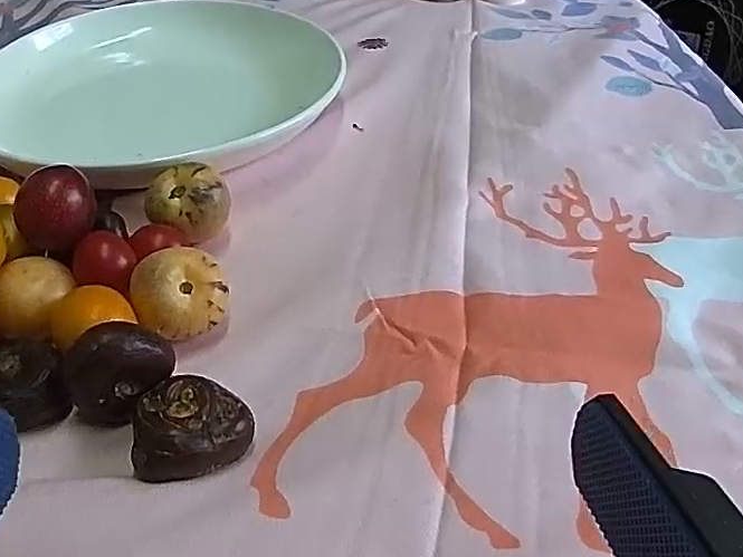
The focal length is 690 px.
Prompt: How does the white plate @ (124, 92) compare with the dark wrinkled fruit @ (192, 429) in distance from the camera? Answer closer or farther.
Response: Farther

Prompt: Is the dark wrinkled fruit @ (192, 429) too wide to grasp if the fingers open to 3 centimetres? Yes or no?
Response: Yes

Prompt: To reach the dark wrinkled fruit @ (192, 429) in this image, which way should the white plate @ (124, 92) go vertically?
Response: Down

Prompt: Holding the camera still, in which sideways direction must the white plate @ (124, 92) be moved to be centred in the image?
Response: Right

